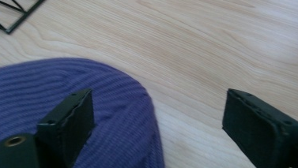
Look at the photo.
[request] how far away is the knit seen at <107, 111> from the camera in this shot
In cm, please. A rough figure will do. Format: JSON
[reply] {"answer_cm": 14}
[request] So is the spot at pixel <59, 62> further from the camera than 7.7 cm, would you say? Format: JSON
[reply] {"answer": true}
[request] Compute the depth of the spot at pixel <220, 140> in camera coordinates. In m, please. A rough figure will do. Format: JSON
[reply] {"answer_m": 0.16}
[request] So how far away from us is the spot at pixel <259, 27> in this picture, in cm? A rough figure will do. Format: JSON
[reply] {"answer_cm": 21}
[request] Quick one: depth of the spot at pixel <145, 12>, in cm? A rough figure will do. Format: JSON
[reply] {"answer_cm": 22}
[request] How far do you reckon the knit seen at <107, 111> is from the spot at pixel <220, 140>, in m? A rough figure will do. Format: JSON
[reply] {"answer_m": 0.11}
